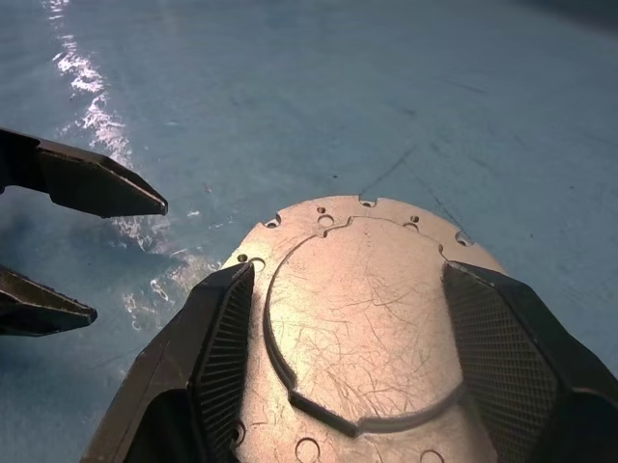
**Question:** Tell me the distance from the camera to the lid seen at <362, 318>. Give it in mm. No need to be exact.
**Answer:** about 98 mm

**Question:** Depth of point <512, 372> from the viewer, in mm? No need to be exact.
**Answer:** about 71 mm

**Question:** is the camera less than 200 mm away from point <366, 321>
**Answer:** yes

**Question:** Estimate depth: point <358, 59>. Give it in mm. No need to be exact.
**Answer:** about 296 mm

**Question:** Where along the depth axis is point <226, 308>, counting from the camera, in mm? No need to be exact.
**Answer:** about 81 mm

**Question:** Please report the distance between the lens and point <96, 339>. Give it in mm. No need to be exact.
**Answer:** about 136 mm

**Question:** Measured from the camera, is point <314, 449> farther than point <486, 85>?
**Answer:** no

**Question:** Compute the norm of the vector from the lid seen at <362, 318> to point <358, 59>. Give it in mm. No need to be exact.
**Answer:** about 255 mm

